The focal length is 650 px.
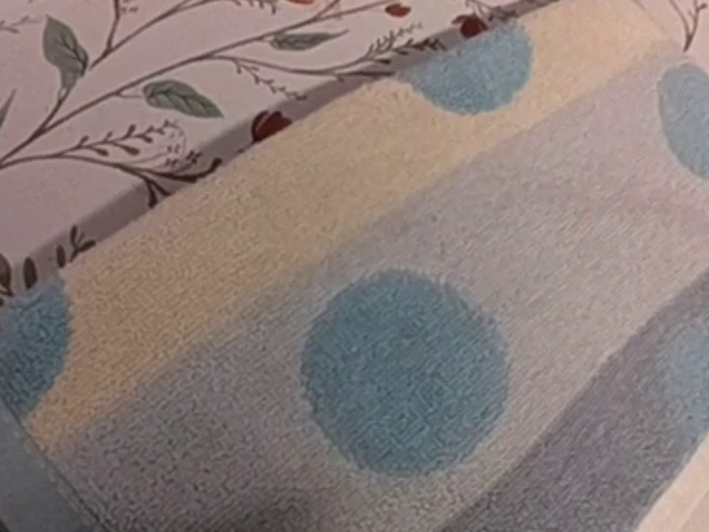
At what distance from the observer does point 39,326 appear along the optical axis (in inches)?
4.71

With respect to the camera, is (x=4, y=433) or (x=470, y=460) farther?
(x=470, y=460)

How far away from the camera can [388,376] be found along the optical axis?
13.6 centimetres

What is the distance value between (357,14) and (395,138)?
60mm

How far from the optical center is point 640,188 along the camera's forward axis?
171 millimetres

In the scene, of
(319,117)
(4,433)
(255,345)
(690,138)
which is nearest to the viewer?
(4,433)

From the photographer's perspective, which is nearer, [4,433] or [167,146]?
[4,433]

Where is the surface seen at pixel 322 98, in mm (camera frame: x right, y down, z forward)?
(-9, -46, 177)

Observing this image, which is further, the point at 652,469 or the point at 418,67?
the point at 418,67

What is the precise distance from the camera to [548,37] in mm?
179

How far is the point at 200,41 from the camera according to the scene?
17.7cm

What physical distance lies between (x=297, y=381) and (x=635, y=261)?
0.09 meters

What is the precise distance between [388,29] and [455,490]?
135mm

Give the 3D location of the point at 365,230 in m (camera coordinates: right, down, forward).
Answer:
(0.002, -0.008, 0.147)

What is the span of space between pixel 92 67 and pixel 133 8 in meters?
0.03

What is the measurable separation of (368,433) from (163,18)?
0.13 m

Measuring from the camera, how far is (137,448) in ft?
0.39

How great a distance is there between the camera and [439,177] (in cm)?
15.7

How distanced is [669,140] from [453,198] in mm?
79

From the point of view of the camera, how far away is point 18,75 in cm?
16.3

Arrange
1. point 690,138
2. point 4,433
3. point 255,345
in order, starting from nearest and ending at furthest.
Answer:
point 4,433 → point 255,345 → point 690,138

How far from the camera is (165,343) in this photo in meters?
0.13

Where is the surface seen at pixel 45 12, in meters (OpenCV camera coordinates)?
(-0.092, -0.077, 0.172)
